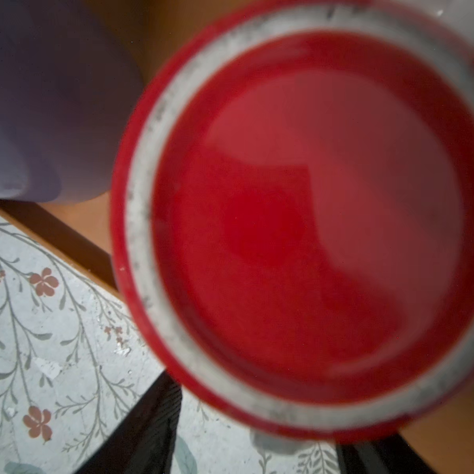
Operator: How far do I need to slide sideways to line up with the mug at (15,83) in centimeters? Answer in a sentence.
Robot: That's 6.7 centimeters left.
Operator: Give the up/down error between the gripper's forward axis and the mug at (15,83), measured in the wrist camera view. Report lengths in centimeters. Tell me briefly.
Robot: 9.0 centimeters up.
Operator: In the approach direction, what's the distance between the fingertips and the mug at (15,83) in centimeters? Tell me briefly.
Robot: 1.9 centimeters along the approach axis.
